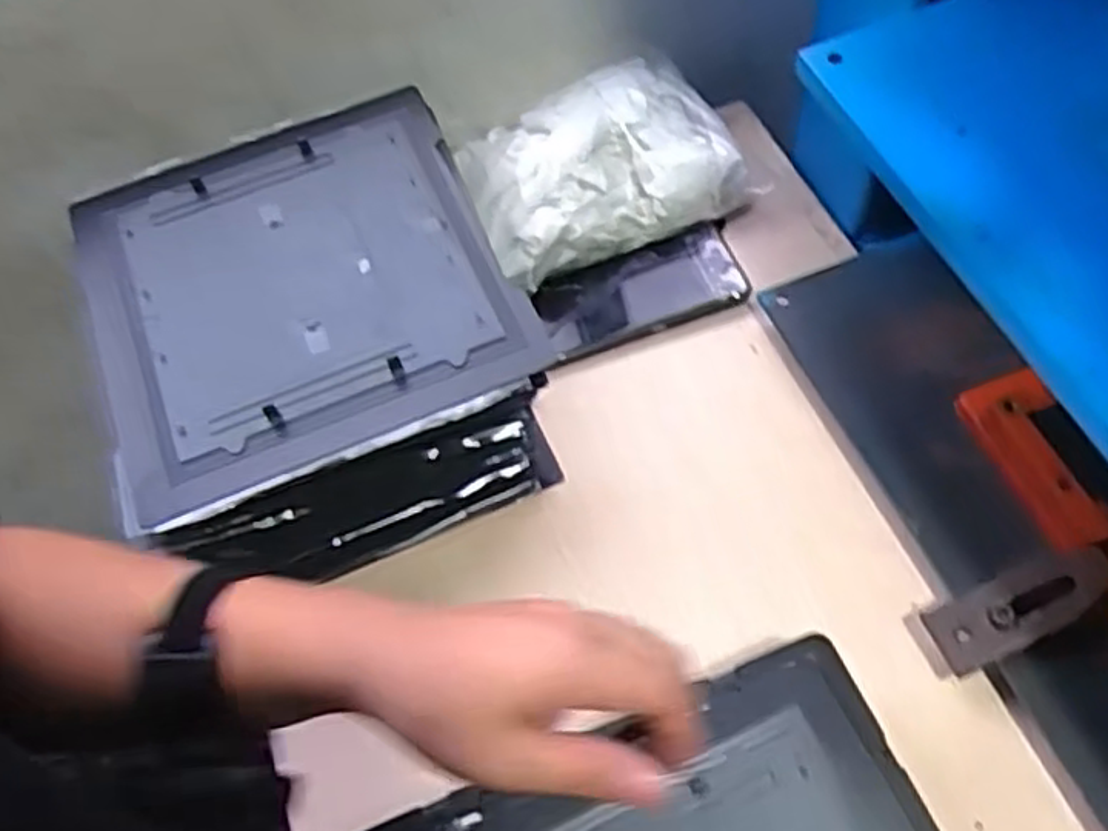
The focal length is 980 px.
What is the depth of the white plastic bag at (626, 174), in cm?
71.2
